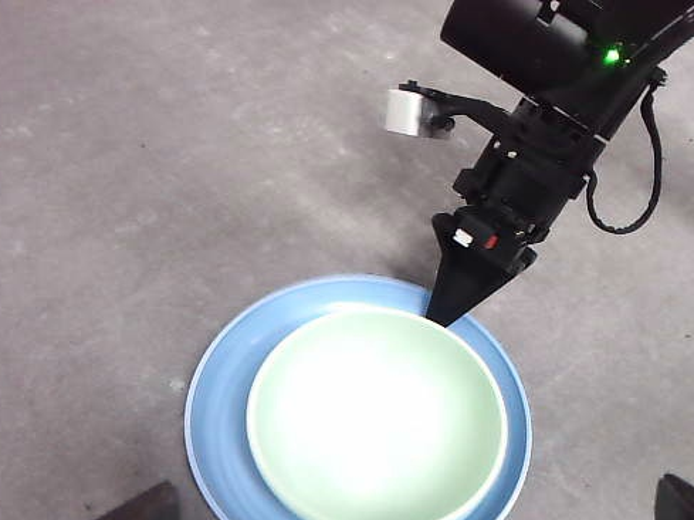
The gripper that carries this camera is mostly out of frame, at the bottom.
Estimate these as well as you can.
Q1. Give the lateral move that would center the gripper on the bowl at pixel (376, 419). (in cm) Count right as positive.
A1. -2.8

Q2. Give the lateral move that would center the gripper on the blue plate at pixel (237, 496). (in cm) Positive means right.
A2. -10.2

Q3. With 30 centimeters more along my pointing direction, would I still be short of the bowl at pixel (376, 419)? Reply YES or NO.
A3. NO

Q4. Measured only along the gripper's pointing direction, how far away from the fingertips is the blue plate at pixel (237, 496) (cm)?
A4. 19.8

